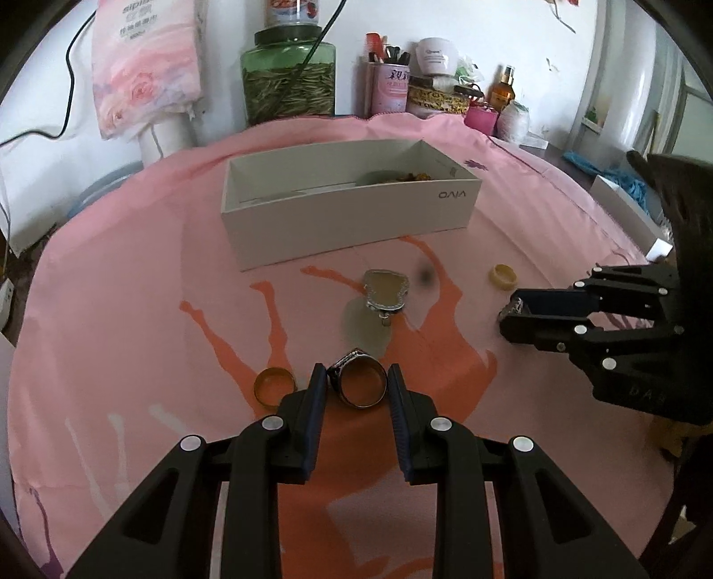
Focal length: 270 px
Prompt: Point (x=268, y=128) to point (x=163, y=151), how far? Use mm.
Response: approx. 131 millimetres

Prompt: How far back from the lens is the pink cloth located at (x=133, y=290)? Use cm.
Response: approx. 15.3 centimetres

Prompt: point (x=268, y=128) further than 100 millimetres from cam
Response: yes

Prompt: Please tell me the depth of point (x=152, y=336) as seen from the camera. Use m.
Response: approx. 0.133 metres

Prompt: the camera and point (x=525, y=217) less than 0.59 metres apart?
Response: yes

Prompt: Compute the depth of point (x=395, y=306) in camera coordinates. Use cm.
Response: approx. 13.9 centimetres

